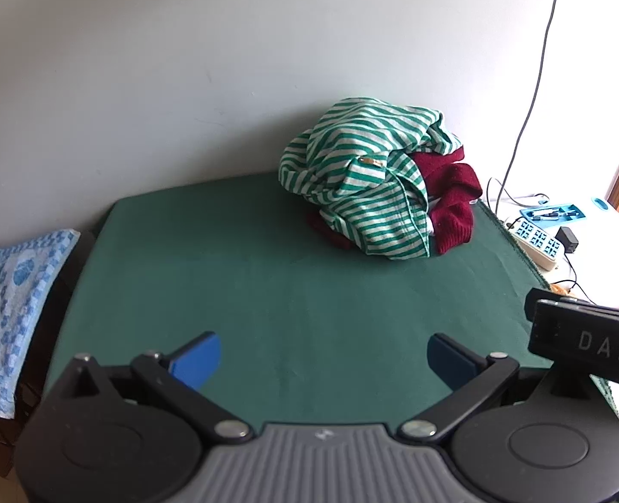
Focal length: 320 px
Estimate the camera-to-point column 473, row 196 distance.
49 cm

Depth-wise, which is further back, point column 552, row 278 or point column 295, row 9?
point column 552, row 278

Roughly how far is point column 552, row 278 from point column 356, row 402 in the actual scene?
55 cm

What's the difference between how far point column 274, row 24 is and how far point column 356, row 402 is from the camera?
15 cm

